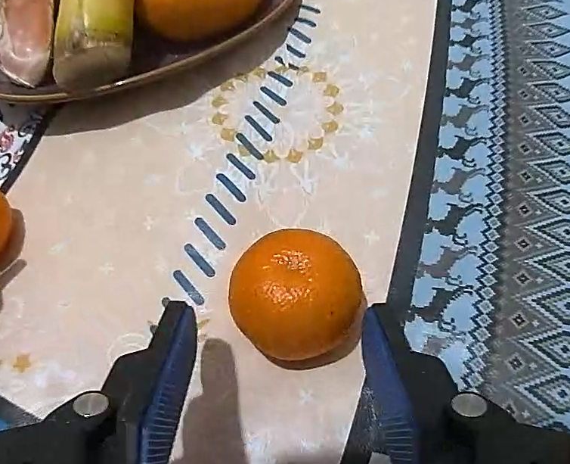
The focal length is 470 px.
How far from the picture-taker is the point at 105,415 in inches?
2.94

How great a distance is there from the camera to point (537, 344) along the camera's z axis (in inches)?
4.87

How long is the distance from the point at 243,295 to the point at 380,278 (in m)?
0.046

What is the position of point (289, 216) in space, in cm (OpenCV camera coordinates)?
(0.1, -0.5, 16.2)

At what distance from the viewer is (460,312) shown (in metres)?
0.135

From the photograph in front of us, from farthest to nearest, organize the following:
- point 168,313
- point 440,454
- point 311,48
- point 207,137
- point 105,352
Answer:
point 311,48
point 207,137
point 105,352
point 168,313
point 440,454

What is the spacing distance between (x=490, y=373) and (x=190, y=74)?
0.558 feet

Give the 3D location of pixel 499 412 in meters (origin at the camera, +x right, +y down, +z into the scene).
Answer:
(0.039, 0.034, 0.075)

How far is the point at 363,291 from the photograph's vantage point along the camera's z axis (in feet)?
0.474

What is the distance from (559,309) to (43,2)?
258 mm

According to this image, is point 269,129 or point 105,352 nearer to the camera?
point 105,352

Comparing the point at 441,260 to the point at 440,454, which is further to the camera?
the point at 441,260

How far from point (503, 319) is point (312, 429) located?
66mm

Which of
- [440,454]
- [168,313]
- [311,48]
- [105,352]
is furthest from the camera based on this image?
[311,48]

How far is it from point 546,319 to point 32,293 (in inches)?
6.84

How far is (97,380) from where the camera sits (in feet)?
0.444

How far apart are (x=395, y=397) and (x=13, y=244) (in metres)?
0.153

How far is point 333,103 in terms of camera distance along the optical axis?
0.185 metres

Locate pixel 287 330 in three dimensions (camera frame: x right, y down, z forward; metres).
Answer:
(0.001, 0.026, 0.121)

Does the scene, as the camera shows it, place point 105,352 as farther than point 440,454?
Yes

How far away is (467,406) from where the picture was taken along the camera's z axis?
0.077 m

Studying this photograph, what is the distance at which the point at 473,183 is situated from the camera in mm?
158

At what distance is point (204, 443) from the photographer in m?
0.125
